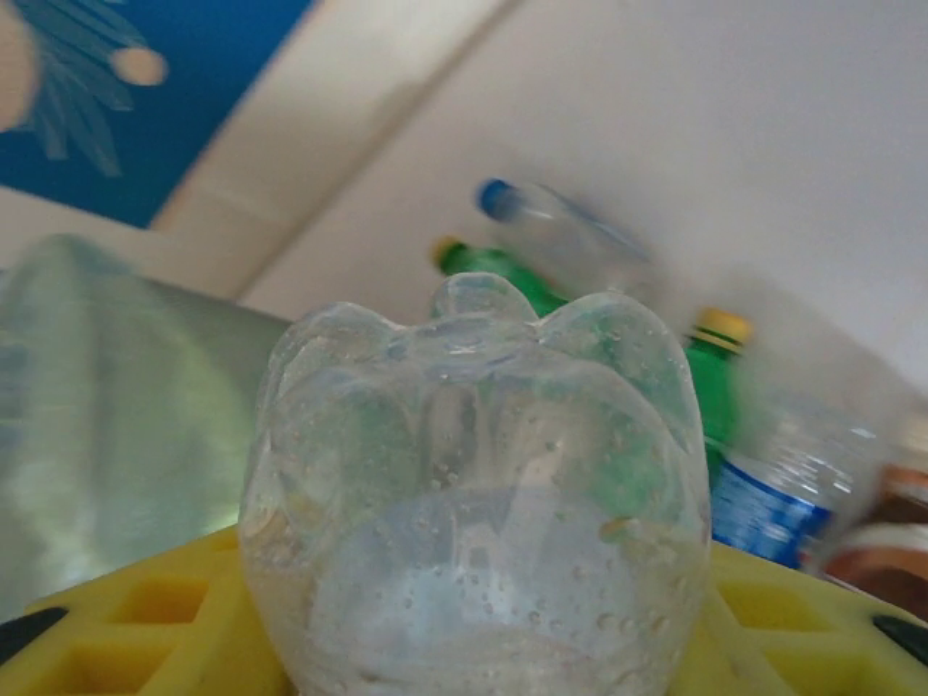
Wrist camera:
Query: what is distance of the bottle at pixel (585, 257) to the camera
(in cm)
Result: 37.5cm, roughly.
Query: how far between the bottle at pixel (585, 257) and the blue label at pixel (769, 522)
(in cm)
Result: About 18.8cm.
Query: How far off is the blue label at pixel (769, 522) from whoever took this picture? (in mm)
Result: Its depth is about 276mm.
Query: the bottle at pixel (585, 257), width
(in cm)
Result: Just about 5.4cm.
